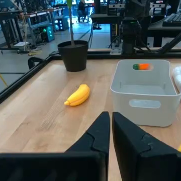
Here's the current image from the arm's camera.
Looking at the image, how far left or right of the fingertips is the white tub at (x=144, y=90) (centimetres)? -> About 12.6 cm right.
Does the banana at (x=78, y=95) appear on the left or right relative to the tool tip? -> The answer is left.
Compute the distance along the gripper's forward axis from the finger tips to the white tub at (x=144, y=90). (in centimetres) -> That'd be 34.1 cm.
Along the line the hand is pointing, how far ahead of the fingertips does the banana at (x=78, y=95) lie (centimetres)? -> 30.3 cm in the pointing direction.
